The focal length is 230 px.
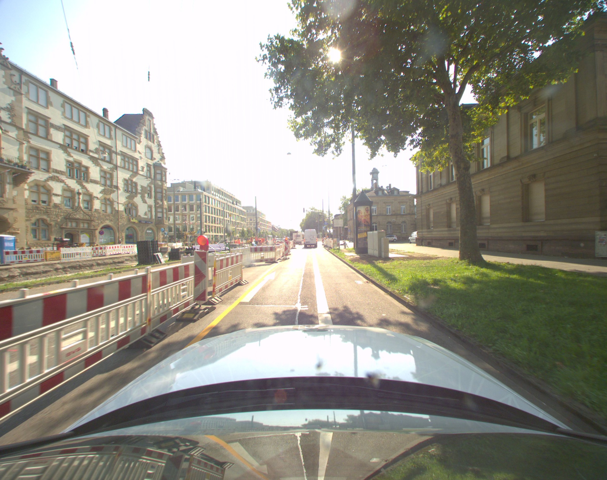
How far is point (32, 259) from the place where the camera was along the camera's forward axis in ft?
61.9

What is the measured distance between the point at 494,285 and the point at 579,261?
6450 millimetres

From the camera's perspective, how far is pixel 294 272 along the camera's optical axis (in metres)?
10.1

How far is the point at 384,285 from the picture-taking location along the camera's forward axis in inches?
265

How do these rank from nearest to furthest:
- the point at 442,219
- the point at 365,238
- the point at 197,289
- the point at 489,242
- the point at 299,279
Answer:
the point at 197,289 < the point at 299,279 < the point at 489,242 < the point at 365,238 < the point at 442,219

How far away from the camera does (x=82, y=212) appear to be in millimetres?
28313

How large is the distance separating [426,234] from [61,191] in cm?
4076

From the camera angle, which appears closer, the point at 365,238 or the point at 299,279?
the point at 299,279

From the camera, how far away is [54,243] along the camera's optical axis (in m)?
25.1

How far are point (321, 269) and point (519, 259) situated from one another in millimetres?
8666

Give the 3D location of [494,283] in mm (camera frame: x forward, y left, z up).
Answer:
(5655, -4642, -1104)

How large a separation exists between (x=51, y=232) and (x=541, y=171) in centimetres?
4245

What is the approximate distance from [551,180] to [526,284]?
9891mm

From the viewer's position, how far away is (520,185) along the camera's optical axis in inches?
508

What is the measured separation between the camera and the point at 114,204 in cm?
3314

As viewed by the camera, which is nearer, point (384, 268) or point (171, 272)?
point (171, 272)

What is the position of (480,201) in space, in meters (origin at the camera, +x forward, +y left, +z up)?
(16.15, -12.28, 2.60)

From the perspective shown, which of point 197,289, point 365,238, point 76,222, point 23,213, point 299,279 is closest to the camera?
point 197,289

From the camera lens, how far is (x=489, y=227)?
1520 centimetres

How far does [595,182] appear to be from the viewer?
31.3 feet

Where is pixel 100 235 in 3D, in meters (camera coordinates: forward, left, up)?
(27.98, 25.50, 0.40)

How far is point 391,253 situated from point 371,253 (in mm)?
1331
